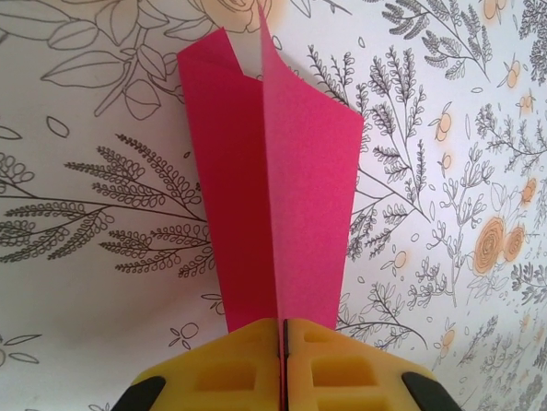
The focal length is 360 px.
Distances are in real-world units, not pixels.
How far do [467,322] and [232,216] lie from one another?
0.688ft

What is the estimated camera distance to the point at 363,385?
0.223ft

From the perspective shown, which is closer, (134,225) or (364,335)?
(134,225)

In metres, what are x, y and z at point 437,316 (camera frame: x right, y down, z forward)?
(0.099, 0.067, 0.214)

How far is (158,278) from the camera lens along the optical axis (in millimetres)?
106

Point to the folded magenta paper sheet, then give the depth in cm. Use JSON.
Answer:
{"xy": [273, 184], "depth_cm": 11.5}

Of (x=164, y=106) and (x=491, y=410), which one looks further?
(x=491, y=410)

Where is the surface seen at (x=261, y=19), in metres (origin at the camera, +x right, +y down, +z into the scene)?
(-0.004, -0.053, 0.103)

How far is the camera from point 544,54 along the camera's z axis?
0.215m

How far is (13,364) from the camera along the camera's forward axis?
89 mm

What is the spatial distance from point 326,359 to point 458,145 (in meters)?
0.153

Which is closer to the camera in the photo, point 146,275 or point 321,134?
point 146,275

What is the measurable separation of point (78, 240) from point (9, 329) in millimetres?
26

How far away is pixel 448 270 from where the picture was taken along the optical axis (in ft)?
0.681

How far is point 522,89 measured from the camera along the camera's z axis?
20.9cm

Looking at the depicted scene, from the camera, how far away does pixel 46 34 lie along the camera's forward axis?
3.05 inches

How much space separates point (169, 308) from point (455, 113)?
0.516 feet

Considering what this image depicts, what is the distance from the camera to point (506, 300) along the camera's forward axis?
27.3 centimetres
